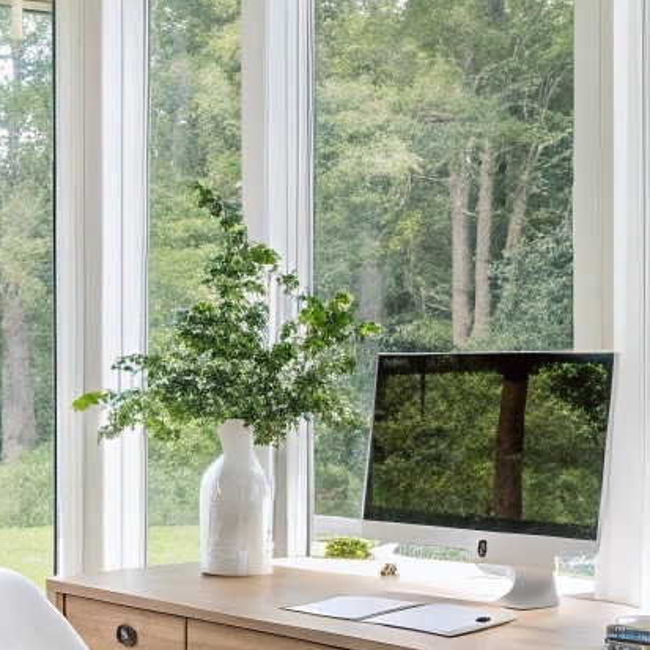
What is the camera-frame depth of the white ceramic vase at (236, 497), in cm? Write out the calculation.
Edges: (236, 419), (235, 575)
Real span across the line of sight ≈ 30.5 cm
Apparent span = √((236 - 235)² + (575 - 419)²) = 156 px
Focal length ≈ 1590 px
Distance from the camera = focal length · real span / apparent span = 1590 · 30.5 / 156 = 310.9 cm
